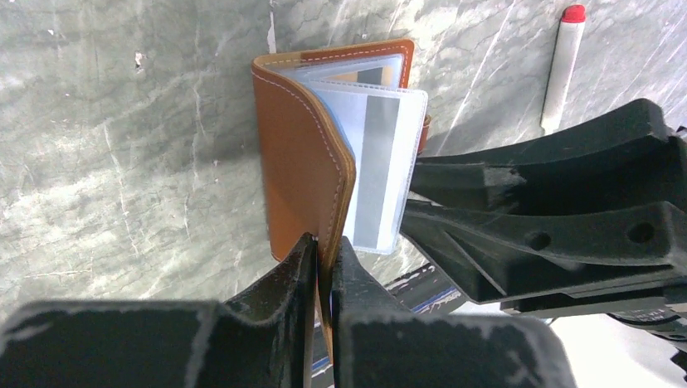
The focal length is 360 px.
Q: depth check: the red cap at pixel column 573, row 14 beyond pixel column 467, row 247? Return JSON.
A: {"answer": true}
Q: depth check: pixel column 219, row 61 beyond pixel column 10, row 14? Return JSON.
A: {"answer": true}
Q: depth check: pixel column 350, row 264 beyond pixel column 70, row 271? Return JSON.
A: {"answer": false}
